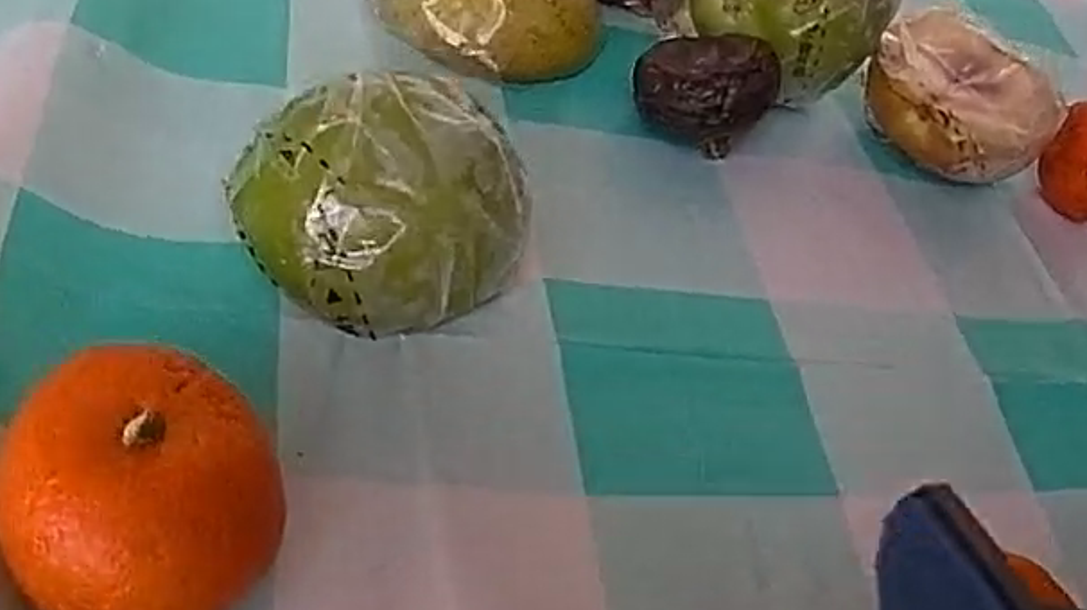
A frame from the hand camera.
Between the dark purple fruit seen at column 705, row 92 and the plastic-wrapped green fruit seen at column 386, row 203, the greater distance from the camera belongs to the dark purple fruit.
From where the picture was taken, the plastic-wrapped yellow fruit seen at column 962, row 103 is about 28.8 cm away.
